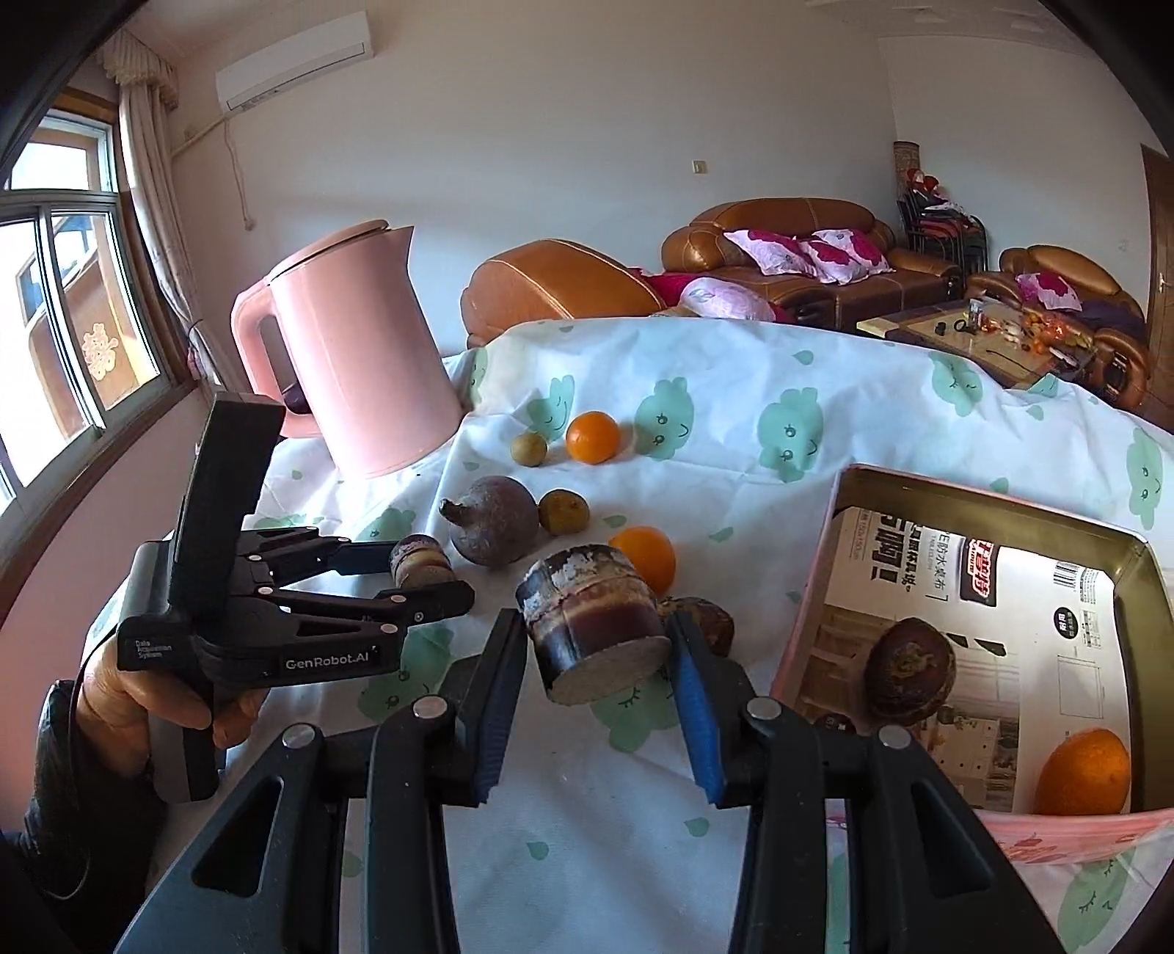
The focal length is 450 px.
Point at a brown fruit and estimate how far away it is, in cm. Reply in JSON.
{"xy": [564, 514], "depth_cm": 25.0}
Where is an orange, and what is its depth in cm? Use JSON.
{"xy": [650, 551], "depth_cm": 20.1}
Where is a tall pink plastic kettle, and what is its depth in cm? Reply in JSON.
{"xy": [365, 356], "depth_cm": 32.5}
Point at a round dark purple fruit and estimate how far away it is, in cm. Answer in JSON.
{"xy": [910, 667], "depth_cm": 12.3}
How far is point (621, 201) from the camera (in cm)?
212.9
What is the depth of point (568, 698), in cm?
11.1
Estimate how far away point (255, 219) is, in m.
1.39
